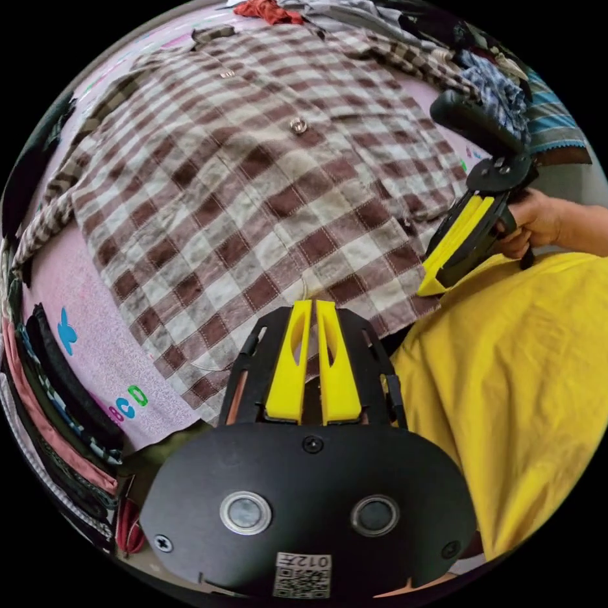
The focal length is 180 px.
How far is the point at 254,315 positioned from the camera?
22.0cm

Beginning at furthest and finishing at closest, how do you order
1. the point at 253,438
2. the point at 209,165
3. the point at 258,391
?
the point at 209,165 > the point at 258,391 > the point at 253,438

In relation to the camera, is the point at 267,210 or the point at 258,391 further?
the point at 267,210

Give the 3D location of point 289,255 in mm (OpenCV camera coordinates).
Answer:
(-17, -57, 210)

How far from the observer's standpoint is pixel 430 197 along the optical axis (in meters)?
0.239

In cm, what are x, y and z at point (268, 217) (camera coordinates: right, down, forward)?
(-4.3, -10.4, 20.4)

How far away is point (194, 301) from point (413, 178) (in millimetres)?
389

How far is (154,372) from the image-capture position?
231 millimetres

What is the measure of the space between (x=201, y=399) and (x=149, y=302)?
0.544 ft

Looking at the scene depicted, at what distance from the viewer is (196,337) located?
0.226 m

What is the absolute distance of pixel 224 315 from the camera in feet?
0.731

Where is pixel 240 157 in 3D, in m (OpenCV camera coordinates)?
(-0.083, -0.189, 0.183)

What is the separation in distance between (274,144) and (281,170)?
4.2 centimetres

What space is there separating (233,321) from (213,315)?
0.097ft

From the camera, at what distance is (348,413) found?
60mm

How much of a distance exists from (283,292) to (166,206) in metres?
0.208

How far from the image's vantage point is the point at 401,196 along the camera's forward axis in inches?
8.97

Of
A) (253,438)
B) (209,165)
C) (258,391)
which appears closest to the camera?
(253,438)

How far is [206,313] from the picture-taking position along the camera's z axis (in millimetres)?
224

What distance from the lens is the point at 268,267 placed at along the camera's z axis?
213mm

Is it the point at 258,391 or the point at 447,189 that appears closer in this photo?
the point at 258,391

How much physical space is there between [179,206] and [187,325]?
0.166 meters
